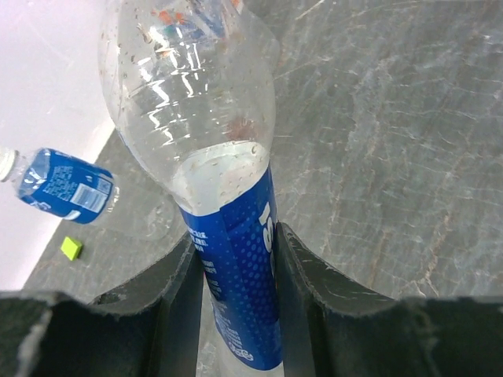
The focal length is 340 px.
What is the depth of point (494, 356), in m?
0.03
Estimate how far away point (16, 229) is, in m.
0.64
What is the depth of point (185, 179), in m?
0.10
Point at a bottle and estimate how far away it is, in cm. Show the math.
Location: (63, 184)
Endpoints: (63, 218), (85, 162)
Apparent size = sqrt((85 - 63)**2 + (218 - 162)**2) = 60 px
Physical size ~ 6.1 cm
Distance = focal length * physical size / apparent size = 340 * 6.1 / 60 = 34.6 cm
